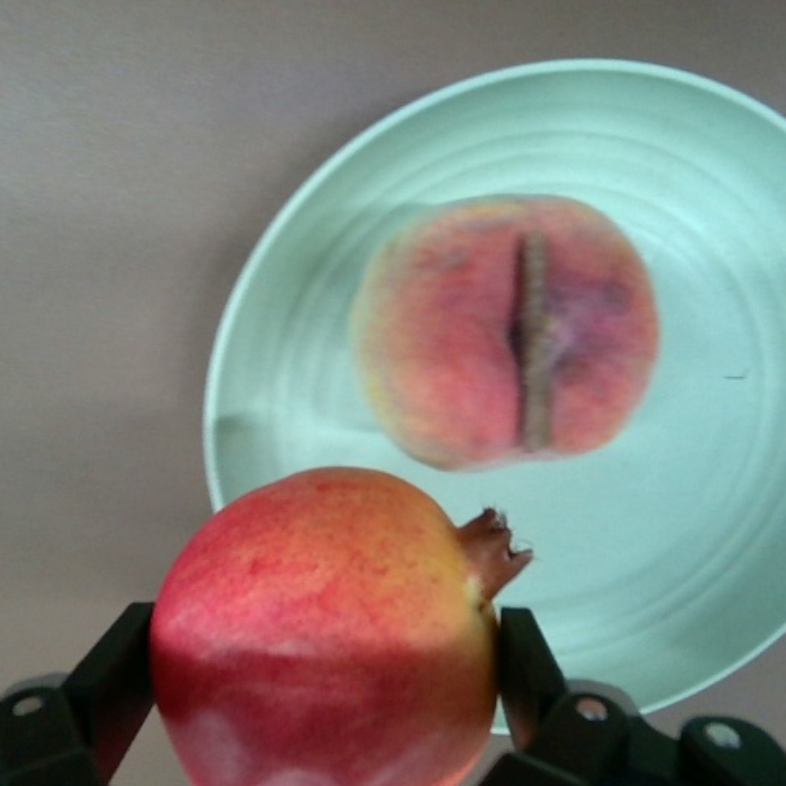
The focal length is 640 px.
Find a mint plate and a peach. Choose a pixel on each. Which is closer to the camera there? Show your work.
Mint plate: at (767, 542), depth ≈ 23.3 cm
Peach: at (505, 333), depth ≈ 14.5 cm
Compare the depths: 14.5 < 23.3
Closer to the camera: peach
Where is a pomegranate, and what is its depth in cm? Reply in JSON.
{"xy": [328, 629], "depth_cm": 12.0}
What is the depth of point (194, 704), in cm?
12.4
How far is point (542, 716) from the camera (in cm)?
11.3
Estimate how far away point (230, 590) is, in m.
0.13
